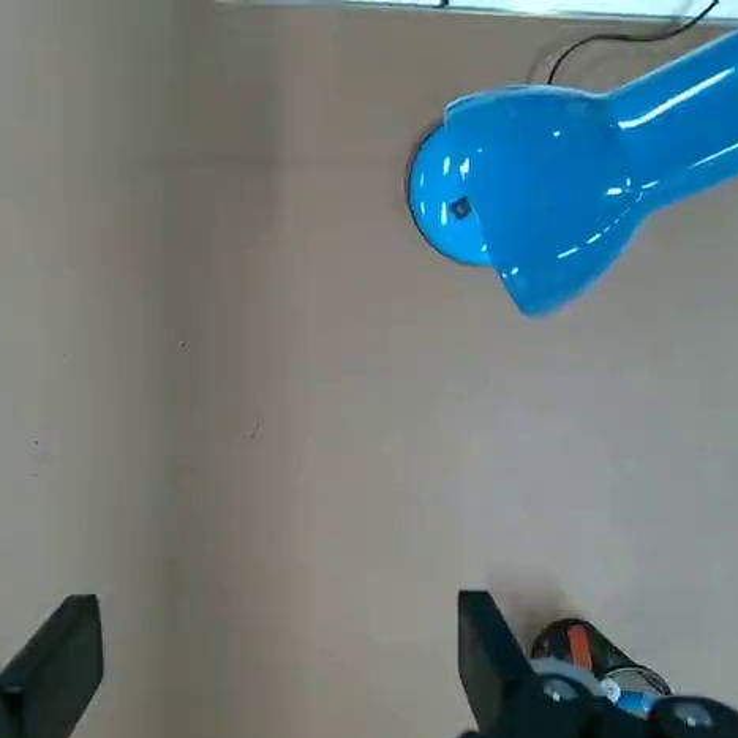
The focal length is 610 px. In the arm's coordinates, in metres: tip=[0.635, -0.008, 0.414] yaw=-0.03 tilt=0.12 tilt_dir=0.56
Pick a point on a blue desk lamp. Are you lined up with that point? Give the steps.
Blue desk lamp: at (534, 180)
Spot straight below the gripper: (267, 420)
Error right in the picture ≈ 0.108 m
Error up in the picture ≈ 0.130 m
Picture right, in the arm's axes = (cos(yaw), sin(yaw)) = (cos(-0.03), sin(-0.03)) = (1.000, -0.030)
Picture up, in the arm's axes = (-sin(yaw), cos(yaw)) = (0.030, 1.000)
Move = error right · picture right + error up · picture up = 0.108 · (1.000, -0.030) + 0.130 · (0.030, 1.000) = (0.112, 0.127) m
Goal = tip + move = (0.635, -0.008) + (0.112, 0.127) = (0.747, 0.119) m
Distance to move = √(0.112² + 0.127²) = 0.169 m
Lined up (within 0.02 m)? 0.169 ≥ 0.02, so no
